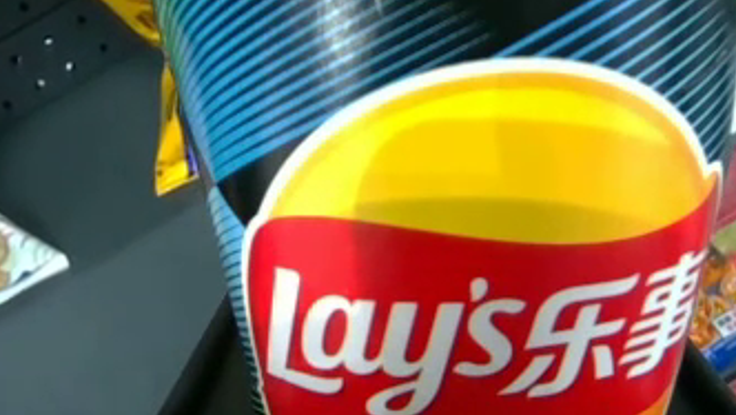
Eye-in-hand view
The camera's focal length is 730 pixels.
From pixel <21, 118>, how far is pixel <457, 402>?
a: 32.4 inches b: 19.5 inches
b

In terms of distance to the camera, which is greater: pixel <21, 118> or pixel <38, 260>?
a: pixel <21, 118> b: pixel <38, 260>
a

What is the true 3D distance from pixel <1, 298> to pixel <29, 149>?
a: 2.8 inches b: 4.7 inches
b

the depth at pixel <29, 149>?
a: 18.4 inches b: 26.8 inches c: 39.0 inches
a

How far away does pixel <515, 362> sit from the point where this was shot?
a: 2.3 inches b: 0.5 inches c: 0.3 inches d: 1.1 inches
a

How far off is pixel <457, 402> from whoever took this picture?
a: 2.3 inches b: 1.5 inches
a

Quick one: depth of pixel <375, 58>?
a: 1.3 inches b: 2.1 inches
b

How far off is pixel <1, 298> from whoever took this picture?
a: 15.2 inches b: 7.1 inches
a

